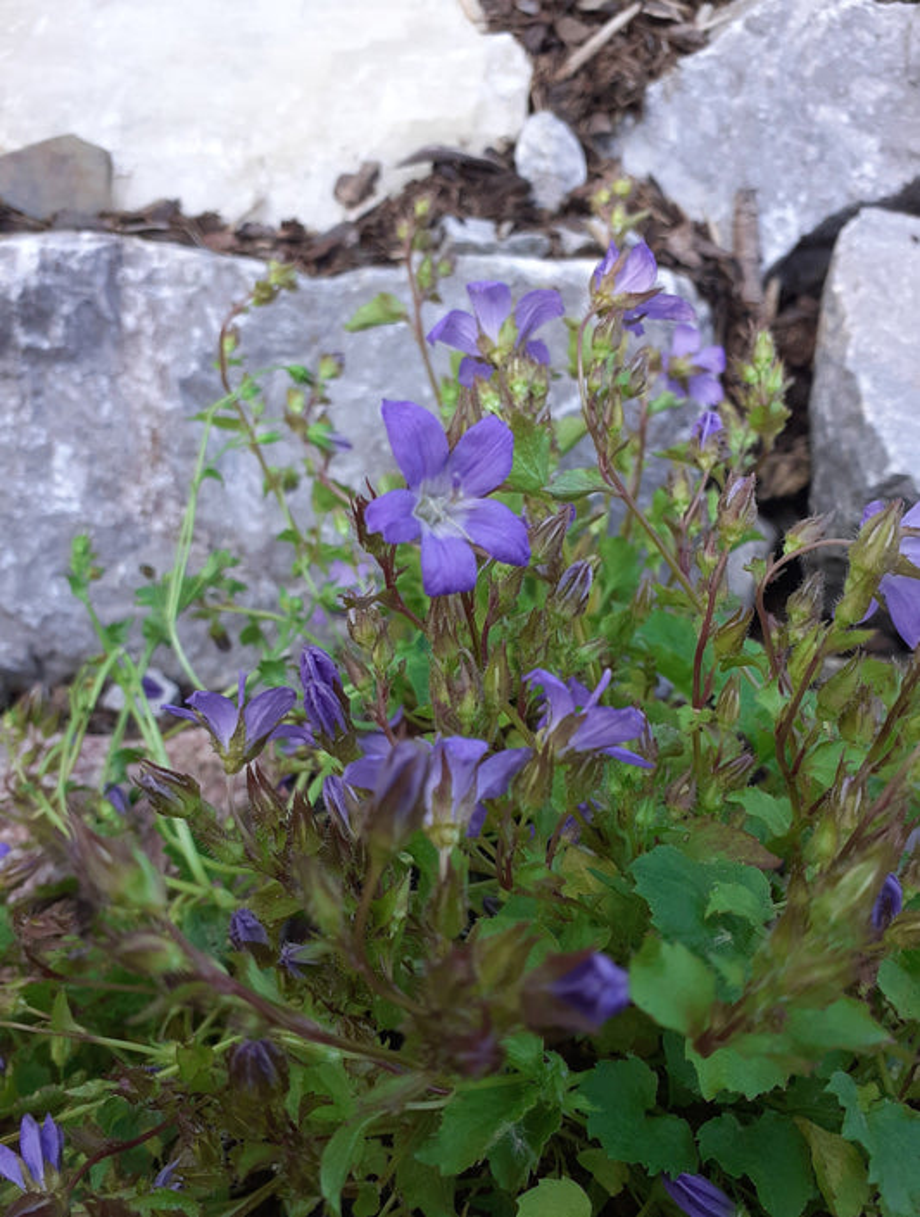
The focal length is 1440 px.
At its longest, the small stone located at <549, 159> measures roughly 41 mm.
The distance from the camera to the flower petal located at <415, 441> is 268 mm.
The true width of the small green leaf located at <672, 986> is 15 mm.
